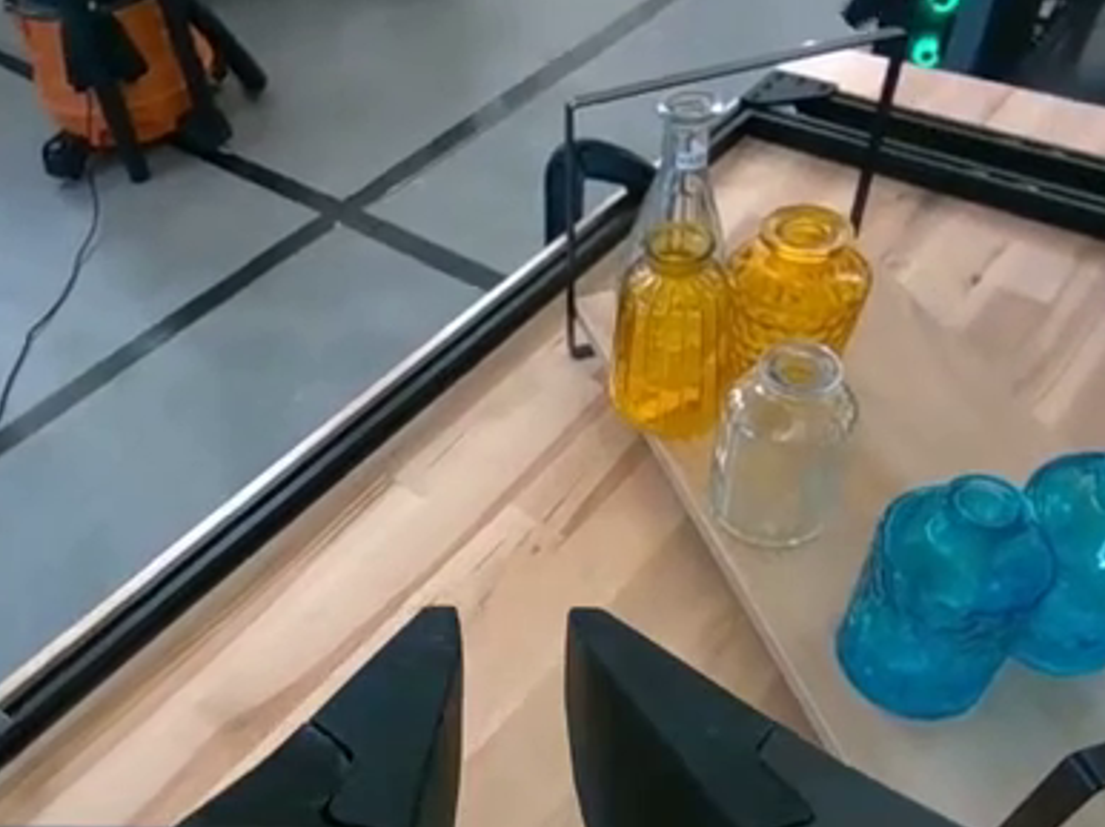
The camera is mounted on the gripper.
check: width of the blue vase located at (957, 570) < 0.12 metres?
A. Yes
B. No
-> A. Yes
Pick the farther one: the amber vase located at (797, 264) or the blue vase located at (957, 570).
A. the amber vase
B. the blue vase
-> A. the amber vase
